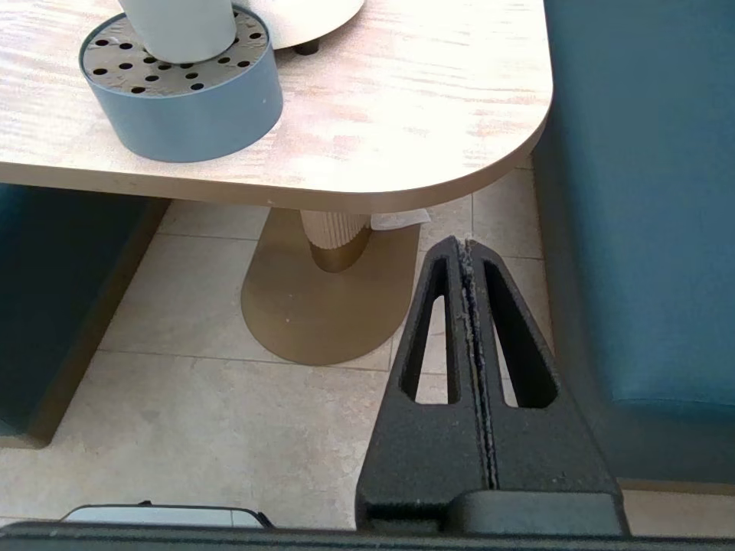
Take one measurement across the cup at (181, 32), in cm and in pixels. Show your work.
Actual size ≈ 5.9 cm
Opposite edges: (136, 32), (236, 32)
Size in the image = 236 − 136 = 100 px
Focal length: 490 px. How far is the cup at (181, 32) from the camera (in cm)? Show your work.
Depth = focal length × actual size / size in the image = 490 × 5.9 / 100 = 28.9 cm
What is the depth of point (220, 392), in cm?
98.1
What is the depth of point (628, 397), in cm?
57.0
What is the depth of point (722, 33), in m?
1.014
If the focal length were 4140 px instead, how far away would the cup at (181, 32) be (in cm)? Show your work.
Depth = focal length × actual size / size in the image = 4140 × 5.9 / 100 = 244.3 cm
